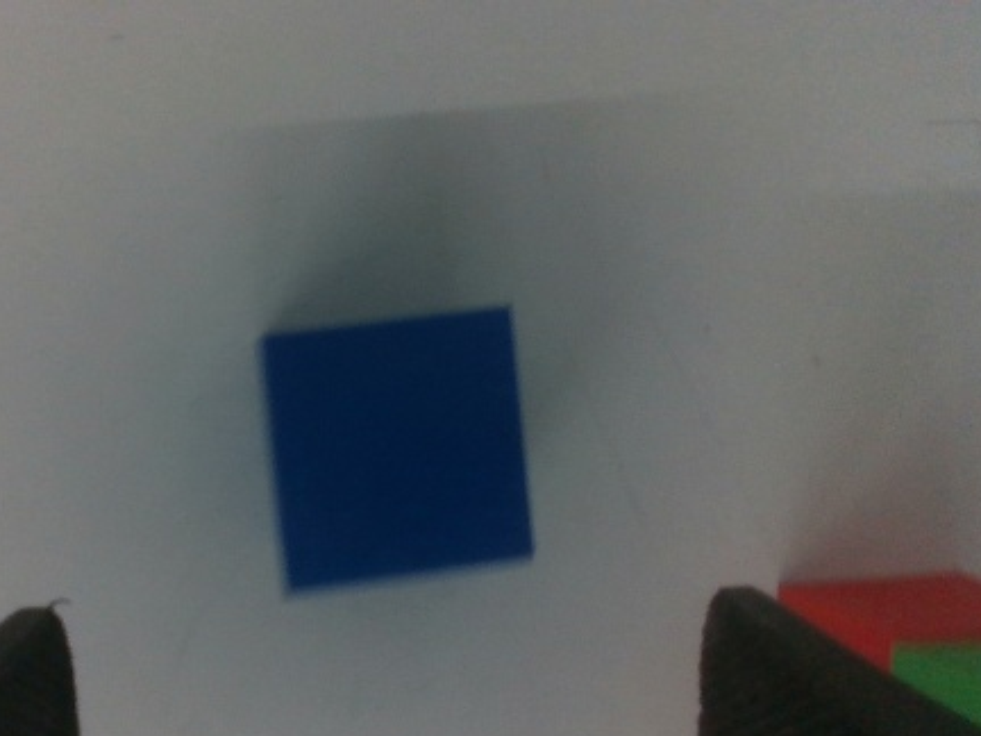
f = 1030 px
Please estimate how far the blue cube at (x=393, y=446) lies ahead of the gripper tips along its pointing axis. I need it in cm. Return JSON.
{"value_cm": 8.3}
